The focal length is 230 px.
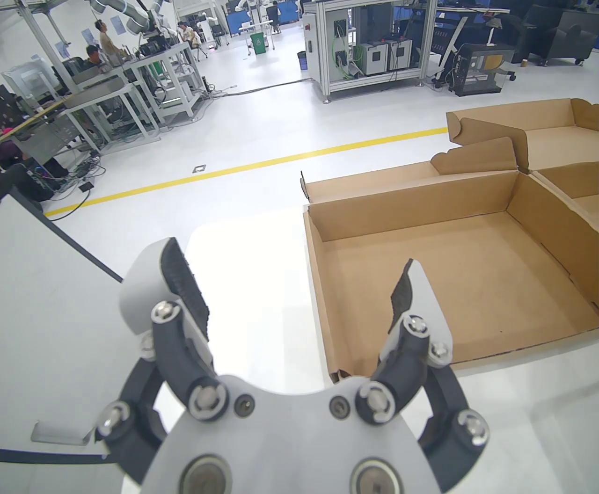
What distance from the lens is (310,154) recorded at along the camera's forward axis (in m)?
1.956

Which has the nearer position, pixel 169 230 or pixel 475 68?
pixel 169 230

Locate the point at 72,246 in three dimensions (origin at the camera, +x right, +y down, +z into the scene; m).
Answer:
(-0.457, -0.007, 0.441)

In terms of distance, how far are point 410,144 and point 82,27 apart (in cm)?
641.1

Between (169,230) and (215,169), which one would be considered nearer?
(169,230)

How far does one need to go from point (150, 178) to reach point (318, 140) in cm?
174.1

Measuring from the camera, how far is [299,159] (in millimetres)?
1941

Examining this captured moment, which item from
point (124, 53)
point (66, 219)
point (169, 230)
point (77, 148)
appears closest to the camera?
point (169, 230)

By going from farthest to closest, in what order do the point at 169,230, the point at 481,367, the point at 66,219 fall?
the point at 66,219, the point at 169,230, the point at 481,367

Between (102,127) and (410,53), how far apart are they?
4.217 meters

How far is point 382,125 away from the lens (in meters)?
2.075

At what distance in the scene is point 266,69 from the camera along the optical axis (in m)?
4.162

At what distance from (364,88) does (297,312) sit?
3408mm

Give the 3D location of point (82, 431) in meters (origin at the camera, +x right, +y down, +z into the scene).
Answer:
(-0.375, 0.322, 0.356)

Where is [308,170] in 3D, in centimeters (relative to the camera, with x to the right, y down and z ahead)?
(12.8, -64.3, 180.6)

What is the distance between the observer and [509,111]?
44.3 centimetres

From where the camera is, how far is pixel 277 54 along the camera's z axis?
4720 millimetres

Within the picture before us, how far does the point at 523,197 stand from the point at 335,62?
2.935 metres

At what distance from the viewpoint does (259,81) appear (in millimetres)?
3724

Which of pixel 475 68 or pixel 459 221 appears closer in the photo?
pixel 459 221

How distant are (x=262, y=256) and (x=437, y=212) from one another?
0.282 m

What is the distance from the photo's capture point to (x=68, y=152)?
338.1 cm

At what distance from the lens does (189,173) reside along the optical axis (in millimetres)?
2154
